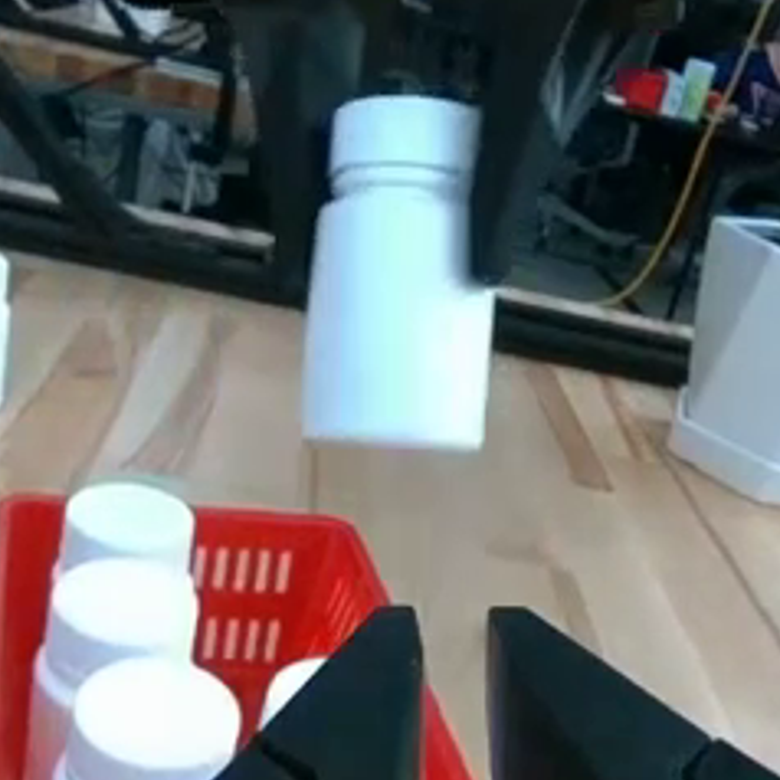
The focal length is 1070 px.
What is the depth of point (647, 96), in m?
3.470
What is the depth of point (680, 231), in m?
3.556
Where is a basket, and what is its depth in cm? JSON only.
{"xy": [283, 568], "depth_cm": 35.6}
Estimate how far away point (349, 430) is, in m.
0.220
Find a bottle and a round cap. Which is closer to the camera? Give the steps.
Bottle: pixel (158, 716), depth ≈ 23.0 cm
Round cap: pixel (129, 522), depth ≈ 29.8 cm
Depths: 23.0 < 29.8
Closer: bottle
